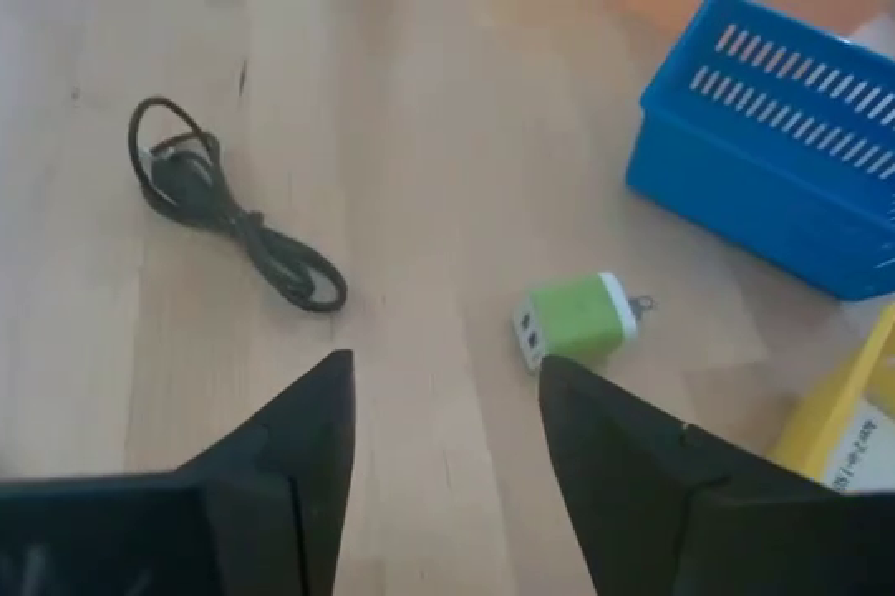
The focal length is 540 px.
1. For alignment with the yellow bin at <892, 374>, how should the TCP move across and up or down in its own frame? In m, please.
0.176 right, then 0.047 down
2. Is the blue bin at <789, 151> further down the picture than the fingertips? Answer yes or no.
no
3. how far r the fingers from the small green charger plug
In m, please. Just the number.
0.119
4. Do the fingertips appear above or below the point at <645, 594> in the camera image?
above
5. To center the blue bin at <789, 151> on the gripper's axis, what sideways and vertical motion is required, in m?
0.206 right, then 0.025 up
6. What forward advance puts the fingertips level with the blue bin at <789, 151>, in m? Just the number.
0.224
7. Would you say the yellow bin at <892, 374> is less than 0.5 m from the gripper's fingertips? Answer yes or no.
yes
